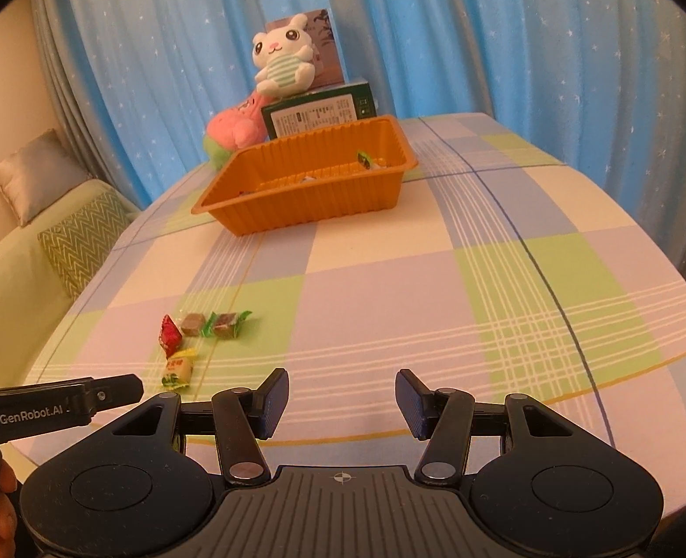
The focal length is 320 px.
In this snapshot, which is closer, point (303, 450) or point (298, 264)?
point (303, 450)

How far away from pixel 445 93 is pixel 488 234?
0.67m

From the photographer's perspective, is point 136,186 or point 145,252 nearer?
point 145,252

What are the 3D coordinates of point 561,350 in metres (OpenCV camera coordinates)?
(0.154, 0.048, 0.189)

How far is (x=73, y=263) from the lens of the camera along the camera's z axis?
94.0 cm

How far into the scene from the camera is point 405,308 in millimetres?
258

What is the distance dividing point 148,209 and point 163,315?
44.3cm

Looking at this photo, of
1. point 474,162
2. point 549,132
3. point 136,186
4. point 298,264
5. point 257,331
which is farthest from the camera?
point 136,186

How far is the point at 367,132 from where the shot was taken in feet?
1.59

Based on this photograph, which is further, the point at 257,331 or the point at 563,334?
the point at 257,331

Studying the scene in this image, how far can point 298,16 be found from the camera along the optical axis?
50.9 centimetres

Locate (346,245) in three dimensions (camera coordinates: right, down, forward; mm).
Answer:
(4, -36, 348)

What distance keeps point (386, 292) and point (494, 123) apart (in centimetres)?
57.2

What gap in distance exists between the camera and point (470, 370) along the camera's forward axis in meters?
0.20

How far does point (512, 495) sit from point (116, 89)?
1600 mm

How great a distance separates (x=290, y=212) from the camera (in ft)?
1.27

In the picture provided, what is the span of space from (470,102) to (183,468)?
91.5cm

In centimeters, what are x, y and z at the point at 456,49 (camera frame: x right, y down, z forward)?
(28.4, -58.6, 64.6)

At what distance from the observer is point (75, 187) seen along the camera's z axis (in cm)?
109.7

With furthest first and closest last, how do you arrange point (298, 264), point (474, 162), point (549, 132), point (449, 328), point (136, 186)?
point (136, 186) > point (549, 132) > point (474, 162) > point (298, 264) > point (449, 328)

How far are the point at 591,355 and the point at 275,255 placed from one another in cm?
32.3

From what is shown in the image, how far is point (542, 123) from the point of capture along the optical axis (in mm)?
708

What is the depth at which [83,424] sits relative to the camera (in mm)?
119
